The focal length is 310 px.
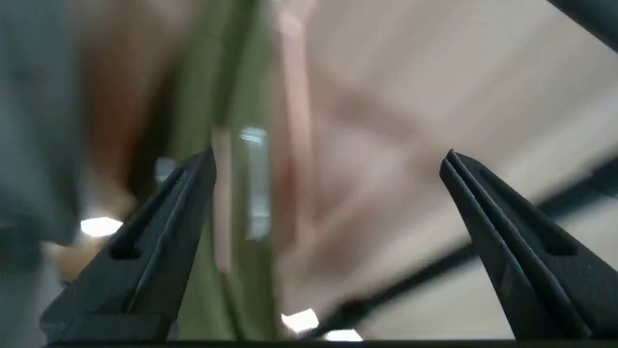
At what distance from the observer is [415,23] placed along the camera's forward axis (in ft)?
1.11

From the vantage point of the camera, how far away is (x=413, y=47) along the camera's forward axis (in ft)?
1.18
